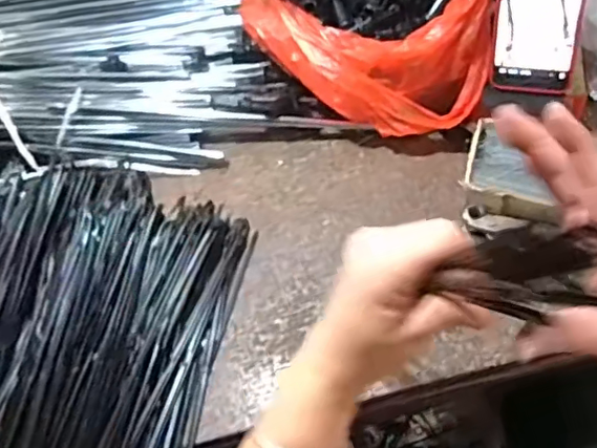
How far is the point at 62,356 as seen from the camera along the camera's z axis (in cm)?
51.8

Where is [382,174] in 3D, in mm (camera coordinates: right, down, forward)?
(87, -50, 584)

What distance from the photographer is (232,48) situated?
0.65 meters

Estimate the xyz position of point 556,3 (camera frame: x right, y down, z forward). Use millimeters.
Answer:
(230, -197, 484)

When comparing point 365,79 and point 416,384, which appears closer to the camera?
point 416,384

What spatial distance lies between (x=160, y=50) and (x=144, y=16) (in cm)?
5.2

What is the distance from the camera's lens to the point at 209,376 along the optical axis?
1.695 ft

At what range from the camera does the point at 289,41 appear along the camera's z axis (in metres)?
0.56

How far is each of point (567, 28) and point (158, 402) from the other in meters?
0.47

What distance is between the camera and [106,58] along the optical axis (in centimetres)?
65.6

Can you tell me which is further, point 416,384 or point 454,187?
point 454,187

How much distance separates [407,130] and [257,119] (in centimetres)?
16.0

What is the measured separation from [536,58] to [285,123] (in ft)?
0.84

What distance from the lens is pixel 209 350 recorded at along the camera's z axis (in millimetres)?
528

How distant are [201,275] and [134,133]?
0.17 meters

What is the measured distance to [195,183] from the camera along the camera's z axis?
2.043 ft

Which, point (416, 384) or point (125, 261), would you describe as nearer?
point (416, 384)

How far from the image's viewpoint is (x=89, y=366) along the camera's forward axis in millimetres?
515

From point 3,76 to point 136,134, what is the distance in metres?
0.13

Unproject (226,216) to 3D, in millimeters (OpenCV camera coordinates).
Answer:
(-62, -8, 591)

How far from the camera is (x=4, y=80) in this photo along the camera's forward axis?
0.64 meters
